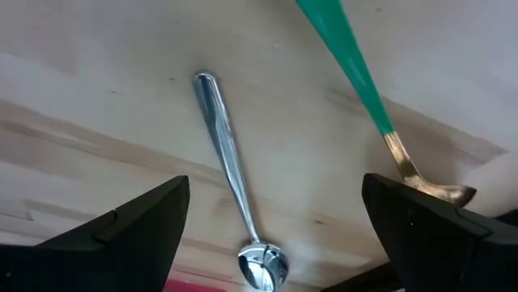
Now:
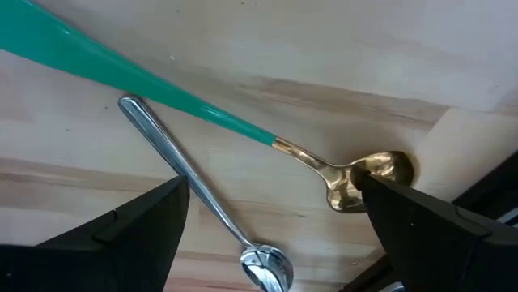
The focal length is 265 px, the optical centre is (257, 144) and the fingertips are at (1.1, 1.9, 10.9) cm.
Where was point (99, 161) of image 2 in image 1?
[134, 133]
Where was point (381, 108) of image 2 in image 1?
[450, 141]
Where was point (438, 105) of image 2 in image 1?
[499, 148]
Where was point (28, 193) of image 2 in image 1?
[35, 150]
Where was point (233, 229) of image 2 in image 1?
[248, 224]
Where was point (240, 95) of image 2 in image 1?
[326, 100]
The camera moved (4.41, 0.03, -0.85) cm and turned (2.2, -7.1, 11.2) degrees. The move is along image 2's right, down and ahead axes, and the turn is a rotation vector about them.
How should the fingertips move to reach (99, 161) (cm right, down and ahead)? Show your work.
Same point in image 1: (134, 133)
Lens distortion: small
With the camera's turn undone = (134, 133) rotated by (-2.2, 7.1, -11.2) degrees = (173, 163)
Parallax in x = 173 - 99 = 74 px
Pixels from centre = 173 - 257 = -84 px
Depth = (focal length * move right - pixels from centre * move ahead) / parallax = (265 * 4.41 - (-84) * (-0.85)) / 74 = (1168.65 - 71.4) / 74 = 1097.25 / 74 = 14.8 cm
Right of the camera = (x - centre x) * depth / focal length = (99 - 257) * 14.8 / 265 = -8.8 cm
Down from the camera = (y - centre y) * depth / focal length = (161 - 144) * 14.8 / 265 = 0.9 cm
Offset = (right, down, depth) - fingertips = (-8.8, 0.9, 14.8) - (1.1, 1.9, 10.9) = (-9.9, -1.0, 3.9) cm
If I closed now, would that point be between the fingertips? no
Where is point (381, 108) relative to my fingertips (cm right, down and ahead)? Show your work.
Same point in image 1: (450, 141)
Lens distortion: small
With the camera's turn undone = (450, 141) rotated by (-2.2, 7.1, -11.2) degrees = (501, 107)
Parallax in x = 501 - 381 = 120 px
Pixels from centre = 501 - 257 = 244 px
Depth = (focal length * move right - pixels from centre * move ahead) / parallax = (265 * 4.41 - 244 * (-0.85)) / 120 = (1168.65 - (-207.4)) / 120 = 1376.05 / 120 = 11.5 cm
Right of the camera = (x - centre x) * depth / focal length = (381 - 257) * 11.5 / 265 = 5.4 cm
Down from the camera = (y - centre y) * depth / focal length = (108 - 144) * 11.5 / 265 = -1.6 cm
Offset = (right, down, depth) - fingertips = (5.4, -1.6, 11.5) - (1.1, 1.9, 10.9) = (4.3, -3.5, 0.6) cm
If I closed now, would that point be between the fingertips? no
